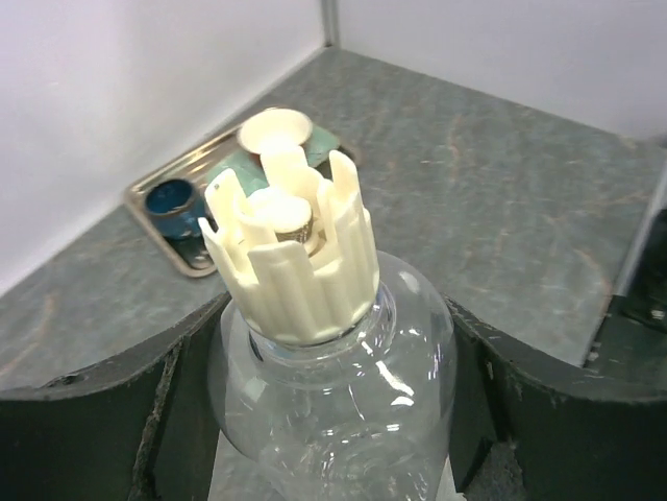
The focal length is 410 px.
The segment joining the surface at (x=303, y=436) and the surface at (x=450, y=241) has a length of 528 millimeters.
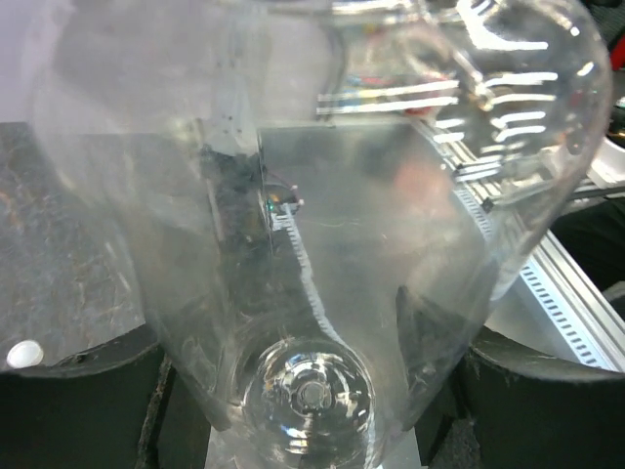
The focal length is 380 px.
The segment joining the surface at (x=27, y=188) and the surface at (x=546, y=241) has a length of 879 millimeters.
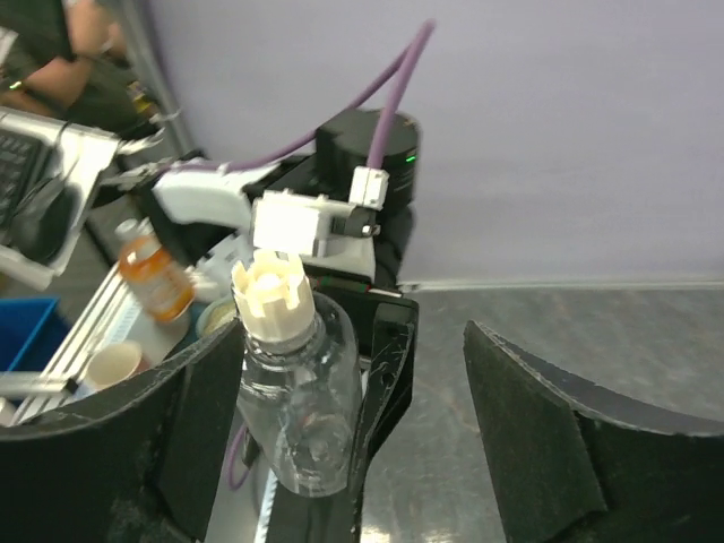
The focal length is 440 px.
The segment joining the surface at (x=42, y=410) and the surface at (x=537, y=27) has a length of 959 millimeters.
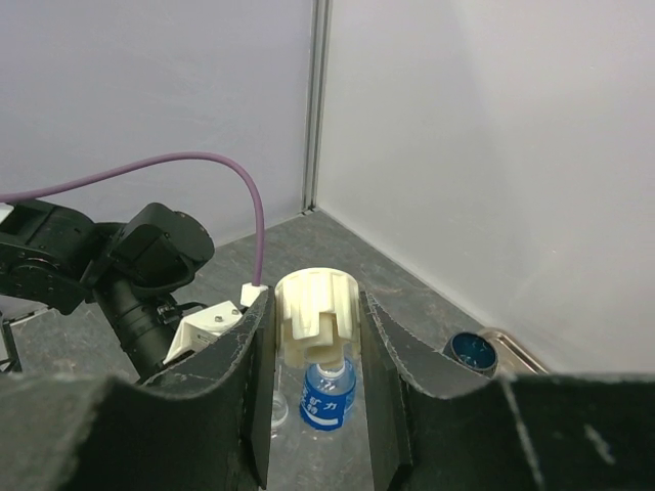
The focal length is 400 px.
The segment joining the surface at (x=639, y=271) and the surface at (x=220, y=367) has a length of 689 millimeters.
